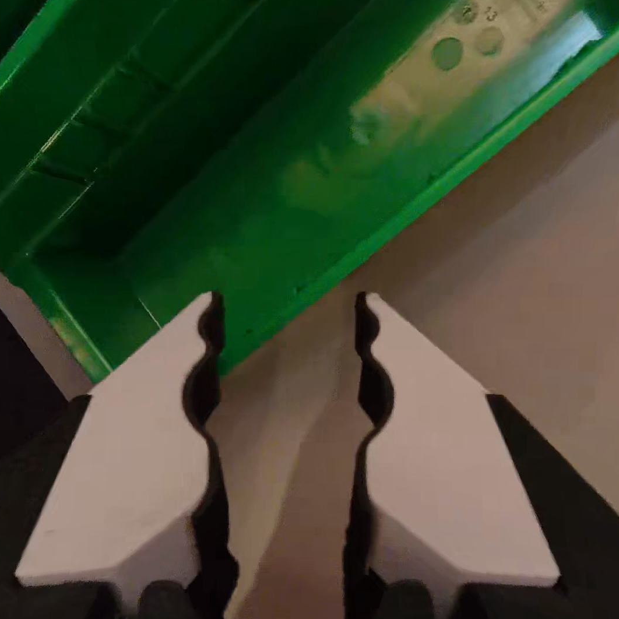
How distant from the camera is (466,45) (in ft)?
0.65

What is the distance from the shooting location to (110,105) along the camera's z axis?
0.16 m

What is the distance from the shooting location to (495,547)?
2.53 inches

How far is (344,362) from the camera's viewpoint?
22.0cm

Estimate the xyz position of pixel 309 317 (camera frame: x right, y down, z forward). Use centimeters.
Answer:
(0.0, 0.6, 22.3)

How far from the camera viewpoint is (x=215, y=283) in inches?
8.99

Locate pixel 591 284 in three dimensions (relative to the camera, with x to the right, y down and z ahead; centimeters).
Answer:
(11.5, -0.9, 19.7)

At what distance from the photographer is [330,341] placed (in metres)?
0.22

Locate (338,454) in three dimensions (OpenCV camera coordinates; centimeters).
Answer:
(1.4, 7.2, 22.3)

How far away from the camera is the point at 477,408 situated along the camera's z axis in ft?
0.29

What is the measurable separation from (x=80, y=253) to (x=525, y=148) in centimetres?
20.0

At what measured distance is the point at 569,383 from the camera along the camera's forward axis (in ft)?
0.66

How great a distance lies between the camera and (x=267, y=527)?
0.23 metres
